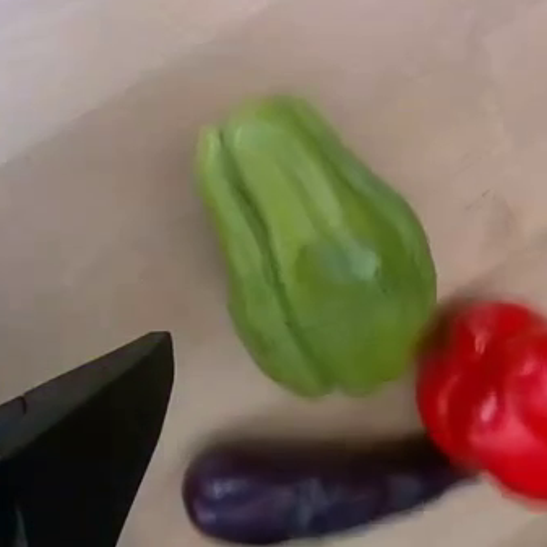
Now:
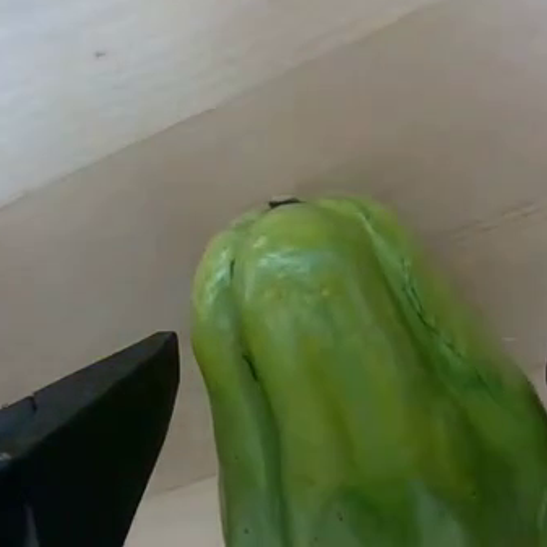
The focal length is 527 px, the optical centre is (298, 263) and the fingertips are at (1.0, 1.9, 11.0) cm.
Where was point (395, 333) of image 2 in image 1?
[323, 164]
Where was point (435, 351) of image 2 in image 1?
[346, 174]
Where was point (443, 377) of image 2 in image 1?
[353, 185]
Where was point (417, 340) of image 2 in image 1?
[336, 168]
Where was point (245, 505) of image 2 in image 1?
[251, 285]
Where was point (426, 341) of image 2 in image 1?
[340, 169]
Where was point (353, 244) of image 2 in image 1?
[291, 118]
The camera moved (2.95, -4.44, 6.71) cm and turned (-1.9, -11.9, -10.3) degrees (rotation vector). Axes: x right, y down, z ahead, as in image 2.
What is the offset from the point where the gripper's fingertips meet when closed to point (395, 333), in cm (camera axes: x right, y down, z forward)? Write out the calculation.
Same point in image 1: (323, 164)
Lens distortion: small
With the camera's turn undone = (323, 164) rotated by (1.9, 11.9, 10.3) degrees = (455, 158)
Disparity in y = 158 - 333 = -175 px
Pixels from centre = 158 - 263 = -105 px
Depth = (focal length * move down - pixels from centre * move ahead) / disparity = (527 * (-4.44) - (-105) * 6.71) / (-175) = (-2339.88 - (-704.55)) / (-175) = -1635.33 / (-175) = 9.3 cm
Right of the camera = (x - centre x) * depth / focal length = (395 - 298) * 9.3 / 527 = 1.7 cm
Down from the camera = (y - centre y) * depth / focal length = (333 - 263) * 9.3 / 527 = 1.2 cm
Offset = (right, down, depth) - fingertips = (1.7, 1.2, 9.3) - (1.0, 1.9, 11.0) = (0.7, -0.7, -1.7) cm
Would the fingertips close on that exact spot? maybe
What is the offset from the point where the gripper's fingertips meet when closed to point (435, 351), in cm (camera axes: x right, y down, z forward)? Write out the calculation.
Same point in image 1: (346, 174)
Lens distortion: small
With the camera's turn undone = (346, 174) rotated by (1.9, 11.9, 10.3) degrees = (478, 172)
Disparity in y = 172 - 351 = -179 px
Pixels from centre = 172 - 263 = -91 px
Depth = (focal length * move down - pixels from centre * move ahead) / disparity = (527 * (-4.44) - (-91) * 6.71) / (-179) = (-2339.88 - (-610.61)) / (-179) = -1729.27 / (-179) = 9.7 cm
Right of the camera = (x - centre x) * depth / focal length = (435 - 298) * 9.7 / 527 = 2.5 cm
Down from the camera = (y - centre y) * depth / focal length = (351 - 263) * 9.7 / 527 = 1.6 cm
Offset = (right, down, depth) - fingertips = (2.5, 1.6, 9.7) - (1.0, 1.9, 11.0) = (1.5, -0.3, -1.3) cm
Would the fingertips close on that exact spot? yes
